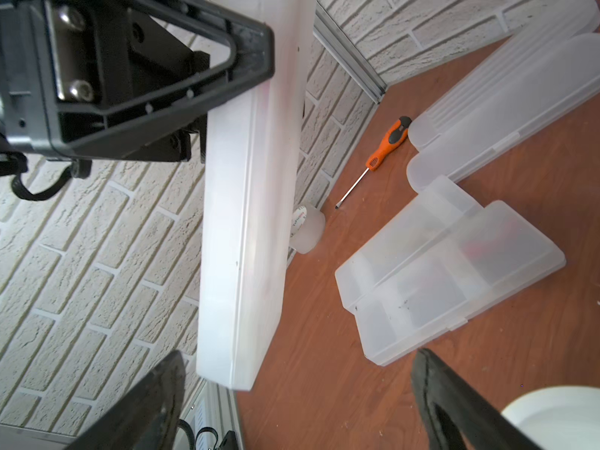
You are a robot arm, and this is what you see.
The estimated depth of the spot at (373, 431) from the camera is 26.4 centimeters.
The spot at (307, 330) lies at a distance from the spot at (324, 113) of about 49.8 centimeters.
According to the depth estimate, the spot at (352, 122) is 68.9 centimeters from the camera.
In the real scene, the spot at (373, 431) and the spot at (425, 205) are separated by 24.5 centimeters, point to point.
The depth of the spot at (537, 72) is 28.6 centimeters.
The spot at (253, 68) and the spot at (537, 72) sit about 36.2 centimeters from each other.
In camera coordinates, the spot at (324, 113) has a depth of 65.8 centimeters.
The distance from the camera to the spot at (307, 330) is 42.5 centimeters.
